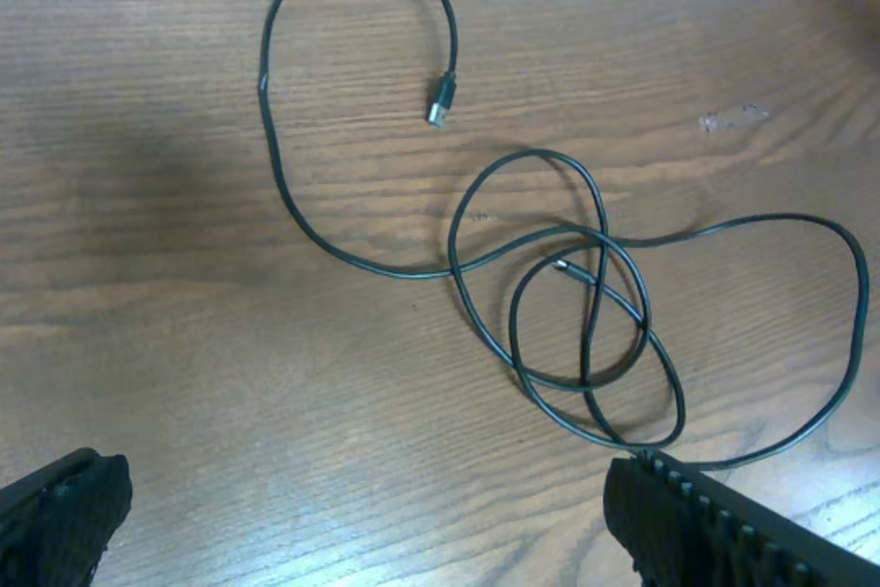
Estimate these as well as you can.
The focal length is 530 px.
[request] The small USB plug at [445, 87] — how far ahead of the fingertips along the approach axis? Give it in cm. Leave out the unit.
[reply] 30.6
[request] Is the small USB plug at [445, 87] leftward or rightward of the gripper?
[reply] right
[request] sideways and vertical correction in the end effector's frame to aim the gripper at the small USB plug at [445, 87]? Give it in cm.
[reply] right by 4.9; up by 4.1
